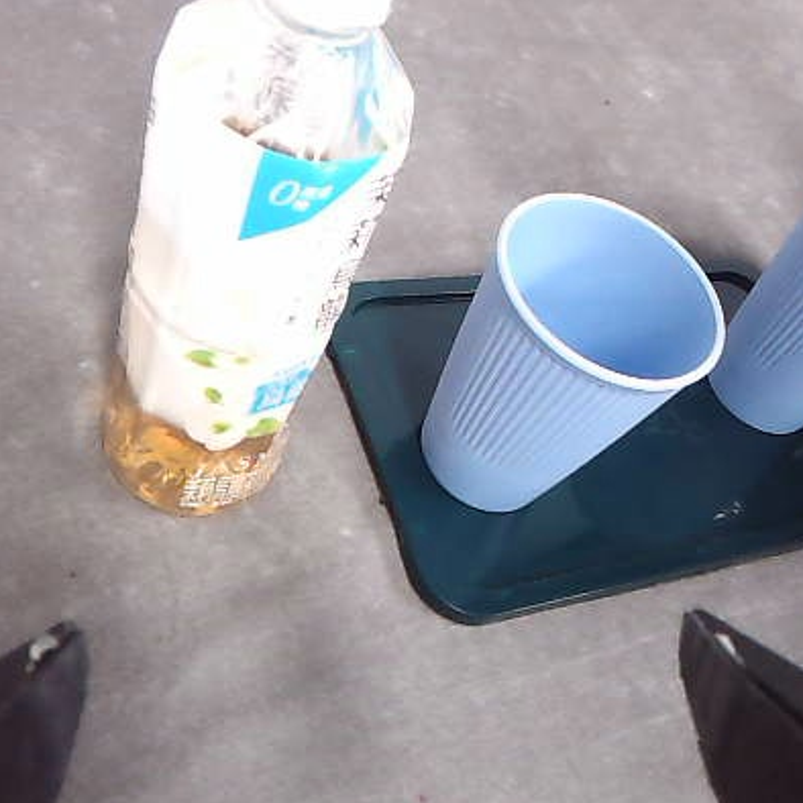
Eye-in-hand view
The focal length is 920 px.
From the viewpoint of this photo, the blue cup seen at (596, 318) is 35.0 cm away.
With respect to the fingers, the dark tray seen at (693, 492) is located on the right.
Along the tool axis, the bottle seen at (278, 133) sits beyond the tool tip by 10.6 cm.
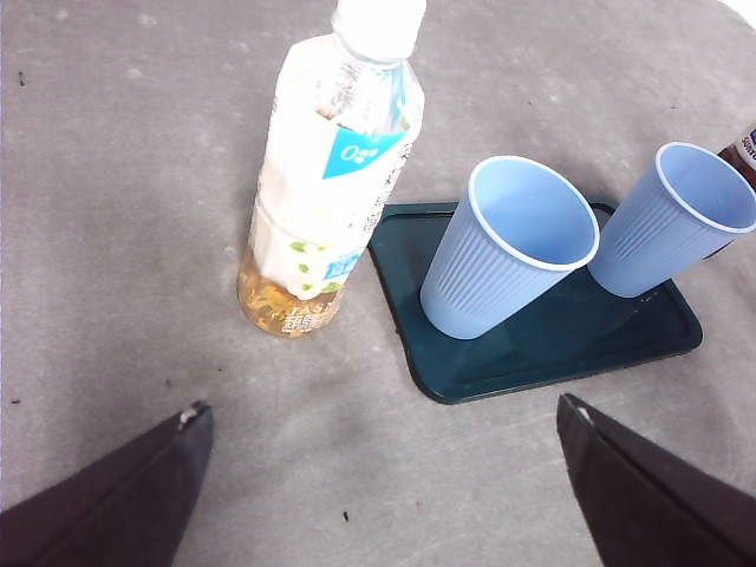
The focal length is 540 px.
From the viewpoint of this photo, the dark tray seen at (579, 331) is 41.0 cm away.
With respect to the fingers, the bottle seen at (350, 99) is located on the left.
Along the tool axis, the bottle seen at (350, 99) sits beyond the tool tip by 10.8 cm.
